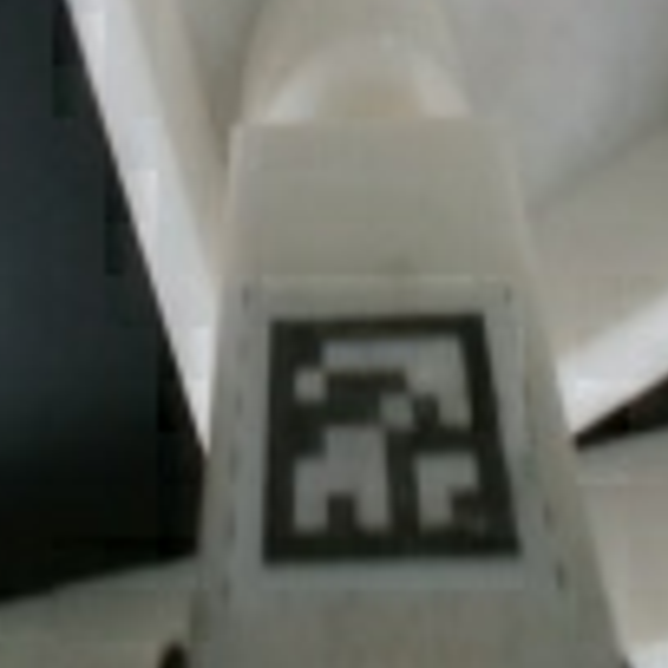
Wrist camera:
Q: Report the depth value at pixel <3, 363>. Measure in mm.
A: 165 millimeters.
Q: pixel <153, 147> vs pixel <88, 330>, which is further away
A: Pixel <88, 330>.
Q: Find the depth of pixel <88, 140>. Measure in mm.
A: 156 millimeters.
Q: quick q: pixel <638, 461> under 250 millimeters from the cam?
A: Yes.
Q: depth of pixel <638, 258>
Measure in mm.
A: 153 millimeters.
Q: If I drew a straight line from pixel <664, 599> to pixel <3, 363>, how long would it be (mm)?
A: 104 millimeters.
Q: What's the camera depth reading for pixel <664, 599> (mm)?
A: 156 millimeters.
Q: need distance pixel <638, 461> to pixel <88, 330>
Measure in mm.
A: 90 millimeters.
